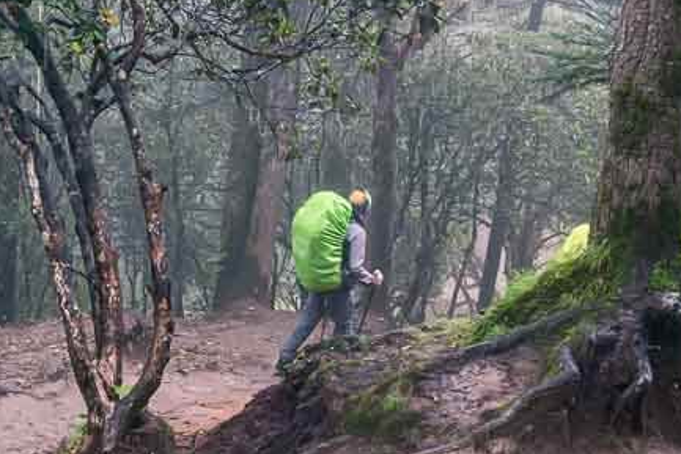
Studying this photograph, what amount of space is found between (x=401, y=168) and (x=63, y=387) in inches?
406

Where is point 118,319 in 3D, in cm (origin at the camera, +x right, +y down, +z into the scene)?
(-150, 63, 742)

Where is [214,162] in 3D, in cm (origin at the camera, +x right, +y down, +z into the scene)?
(-254, -130, 2227)

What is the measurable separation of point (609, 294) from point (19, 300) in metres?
15.9

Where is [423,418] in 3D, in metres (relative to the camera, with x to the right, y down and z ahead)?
(0.61, 1.43, 8.44)

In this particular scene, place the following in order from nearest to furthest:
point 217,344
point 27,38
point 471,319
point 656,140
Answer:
point 27,38, point 656,140, point 471,319, point 217,344

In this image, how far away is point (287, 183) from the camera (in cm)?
2145

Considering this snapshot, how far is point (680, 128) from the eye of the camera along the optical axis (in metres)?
8.37

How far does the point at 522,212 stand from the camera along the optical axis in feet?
76.6

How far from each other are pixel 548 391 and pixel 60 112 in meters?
3.95

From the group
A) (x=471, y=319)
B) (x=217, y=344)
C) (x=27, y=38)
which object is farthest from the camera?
(x=217, y=344)

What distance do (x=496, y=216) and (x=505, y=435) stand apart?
1389 centimetres

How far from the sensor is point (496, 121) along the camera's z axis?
816 inches

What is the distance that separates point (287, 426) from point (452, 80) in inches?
489

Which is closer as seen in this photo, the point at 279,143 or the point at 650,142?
the point at 650,142

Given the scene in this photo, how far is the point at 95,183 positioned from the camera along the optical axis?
748cm

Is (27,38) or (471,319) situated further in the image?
(471,319)

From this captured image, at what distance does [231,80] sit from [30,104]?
1221cm

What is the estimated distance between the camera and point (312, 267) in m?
10.7

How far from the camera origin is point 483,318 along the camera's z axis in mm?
9562

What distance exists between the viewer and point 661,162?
843 centimetres

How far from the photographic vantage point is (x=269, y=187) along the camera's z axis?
1884 centimetres

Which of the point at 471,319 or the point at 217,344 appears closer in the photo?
the point at 471,319
